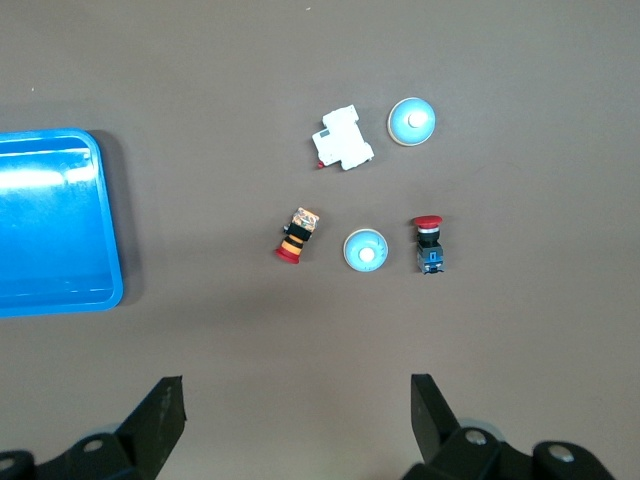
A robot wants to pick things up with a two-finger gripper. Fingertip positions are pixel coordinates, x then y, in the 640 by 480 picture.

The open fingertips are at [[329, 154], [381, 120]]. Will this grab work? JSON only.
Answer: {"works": false, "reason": "finger_hits_object"}

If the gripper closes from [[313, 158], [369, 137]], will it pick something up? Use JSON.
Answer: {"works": true}

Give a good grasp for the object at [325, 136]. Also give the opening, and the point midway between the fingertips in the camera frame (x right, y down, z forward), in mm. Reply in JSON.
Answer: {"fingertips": [[331, 109], [351, 172]], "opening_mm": 90, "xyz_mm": [27, -139, 539]}

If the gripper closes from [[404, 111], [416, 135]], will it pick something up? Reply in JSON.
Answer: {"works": false, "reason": "too_narrow"}

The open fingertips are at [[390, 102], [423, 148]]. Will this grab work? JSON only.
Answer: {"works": true}

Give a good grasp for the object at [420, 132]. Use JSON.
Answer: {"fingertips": [[395, 96], [424, 149]]}

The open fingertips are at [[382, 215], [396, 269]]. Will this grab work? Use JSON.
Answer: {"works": false, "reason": "slips"}

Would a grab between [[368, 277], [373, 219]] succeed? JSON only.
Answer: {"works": true}

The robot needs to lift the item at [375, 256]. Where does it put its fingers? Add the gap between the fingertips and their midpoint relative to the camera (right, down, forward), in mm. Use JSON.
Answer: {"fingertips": [[338, 259], [391, 237]], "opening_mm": 83, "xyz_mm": [62, 11, 564]}

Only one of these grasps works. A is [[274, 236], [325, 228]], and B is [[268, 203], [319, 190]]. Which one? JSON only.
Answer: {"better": "A", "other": "misses"}

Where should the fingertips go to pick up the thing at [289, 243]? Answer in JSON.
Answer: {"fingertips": [[279, 224], [314, 242]]}

